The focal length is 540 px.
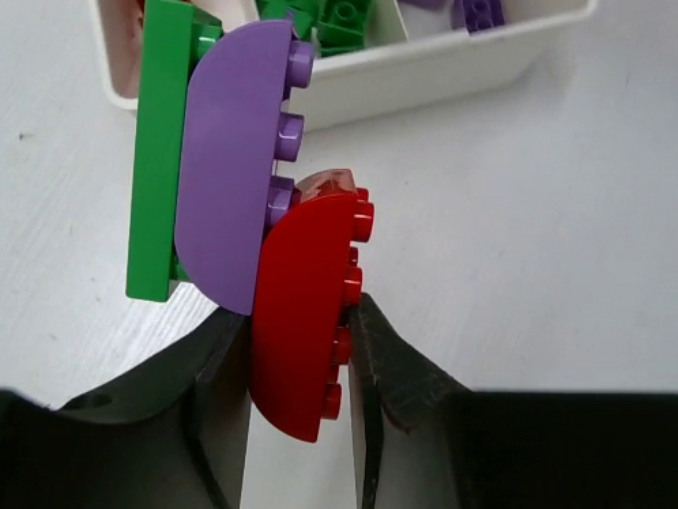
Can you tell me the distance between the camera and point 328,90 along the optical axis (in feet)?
1.051

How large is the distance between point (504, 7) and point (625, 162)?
0.145 metres

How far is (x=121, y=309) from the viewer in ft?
1.115

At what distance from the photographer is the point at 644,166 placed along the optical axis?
15.53 inches

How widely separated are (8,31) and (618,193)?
456mm

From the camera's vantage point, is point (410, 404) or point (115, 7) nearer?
point (410, 404)

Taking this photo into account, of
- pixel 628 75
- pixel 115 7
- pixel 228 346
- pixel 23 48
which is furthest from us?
pixel 628 75

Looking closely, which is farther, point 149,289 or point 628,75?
point 628,75

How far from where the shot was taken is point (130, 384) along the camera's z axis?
3.24 inches

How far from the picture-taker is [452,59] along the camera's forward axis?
323 mm

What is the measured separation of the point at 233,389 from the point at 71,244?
288 millimetres

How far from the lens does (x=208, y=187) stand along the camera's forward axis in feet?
0.369

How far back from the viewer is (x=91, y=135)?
363 mm

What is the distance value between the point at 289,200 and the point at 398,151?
0.276 m

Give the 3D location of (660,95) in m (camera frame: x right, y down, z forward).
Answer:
(0.245, -0.121, 0.409)

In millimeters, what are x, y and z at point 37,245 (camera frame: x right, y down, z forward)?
(-199, -6, 343)

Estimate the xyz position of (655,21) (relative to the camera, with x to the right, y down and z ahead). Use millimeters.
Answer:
(250, -185, 423)

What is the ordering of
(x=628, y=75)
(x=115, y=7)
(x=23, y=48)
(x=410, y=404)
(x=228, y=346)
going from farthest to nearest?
1. (x=628, y=75)
2. (x=23, y=48)
3. (x=115, y=7)
4. (x=228, y=346)
5. (x=410, y=404)

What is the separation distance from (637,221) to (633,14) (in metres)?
0.172

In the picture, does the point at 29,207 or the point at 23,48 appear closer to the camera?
the point at 29,207

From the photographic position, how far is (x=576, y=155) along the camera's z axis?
0.392m

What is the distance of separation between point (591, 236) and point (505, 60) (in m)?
0.137

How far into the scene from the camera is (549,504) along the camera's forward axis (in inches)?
1.19
